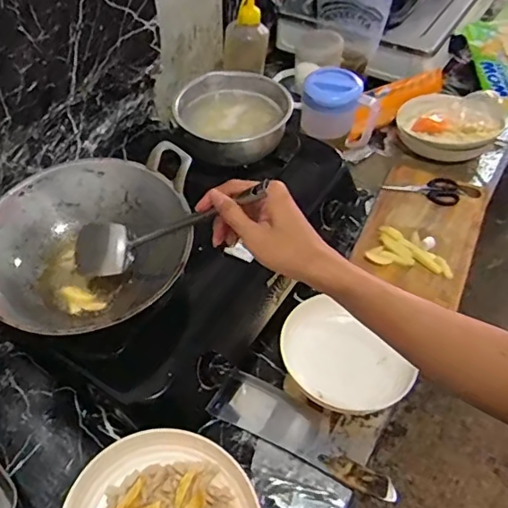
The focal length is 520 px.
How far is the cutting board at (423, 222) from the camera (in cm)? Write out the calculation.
Endpoints: (437, 173), (396, 286)
Physical size ≈ 20.7 cm
Apparent size = √((437 − 396)² + (286 − 173)²) = 120 px
Distance = focal length × physical size ÷ apparent size = 520 × 20.7 ÷ 120 = 89.7 cm
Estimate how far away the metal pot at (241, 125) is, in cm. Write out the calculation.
Endpoints: (171, 108), (295, 108)
Physical size ≈ 20.6 cm
Apparent size = 295 − 171 = 124 px
Distance = focal length × physical size ÷ apparent size = 520 × 20.6 ÷ 124 = 86.4 cm
